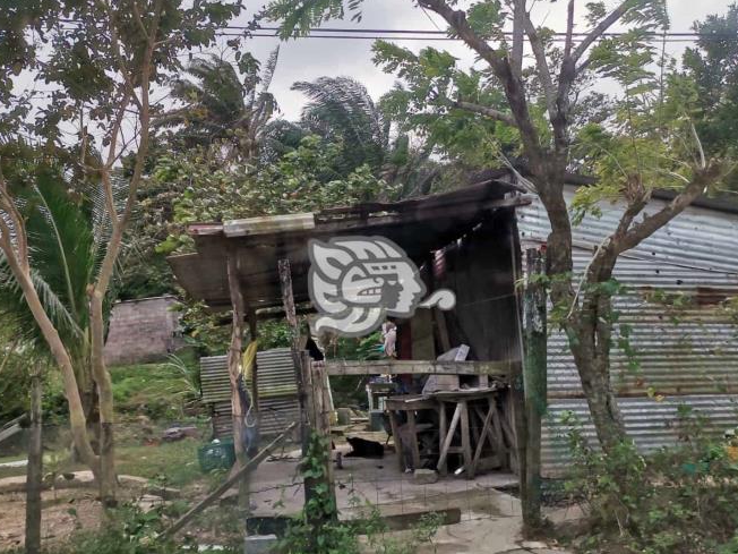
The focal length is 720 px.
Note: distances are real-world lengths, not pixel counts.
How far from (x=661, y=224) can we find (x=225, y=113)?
16277 mm

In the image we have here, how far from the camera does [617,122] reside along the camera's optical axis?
6488 millimetres

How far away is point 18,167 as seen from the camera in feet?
23.4

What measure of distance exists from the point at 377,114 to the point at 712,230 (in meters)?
12.0

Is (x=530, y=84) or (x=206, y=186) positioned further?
(x=206, y=186)

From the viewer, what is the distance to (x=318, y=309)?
29.0ft

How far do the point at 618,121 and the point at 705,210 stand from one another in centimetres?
307

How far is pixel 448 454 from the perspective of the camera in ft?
30.0

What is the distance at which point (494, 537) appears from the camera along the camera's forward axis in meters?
6.16

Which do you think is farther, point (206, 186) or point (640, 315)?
point (206, 186)

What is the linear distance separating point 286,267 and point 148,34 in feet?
8.57

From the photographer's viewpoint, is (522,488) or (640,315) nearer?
(522,488)

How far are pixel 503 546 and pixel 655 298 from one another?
8.03ft

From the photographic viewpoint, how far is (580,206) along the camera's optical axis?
6.87 metres

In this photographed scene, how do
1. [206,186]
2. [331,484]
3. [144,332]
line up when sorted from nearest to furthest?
[331,484], [206,186], [144,332]

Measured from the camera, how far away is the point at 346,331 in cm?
876

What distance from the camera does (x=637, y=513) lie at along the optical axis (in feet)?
18.1

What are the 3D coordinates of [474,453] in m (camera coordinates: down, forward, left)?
(2.19, 8.94, -1.31)

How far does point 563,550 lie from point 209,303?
23.9ft

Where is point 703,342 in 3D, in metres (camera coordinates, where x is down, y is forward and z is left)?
(0.77, 8.44, -3.94)

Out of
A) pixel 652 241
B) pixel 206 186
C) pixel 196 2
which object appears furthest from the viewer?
pixel 206 186

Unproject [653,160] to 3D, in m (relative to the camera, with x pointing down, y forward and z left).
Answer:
(-1.01, 6.25, -2.47)

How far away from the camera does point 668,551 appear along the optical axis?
210 inches
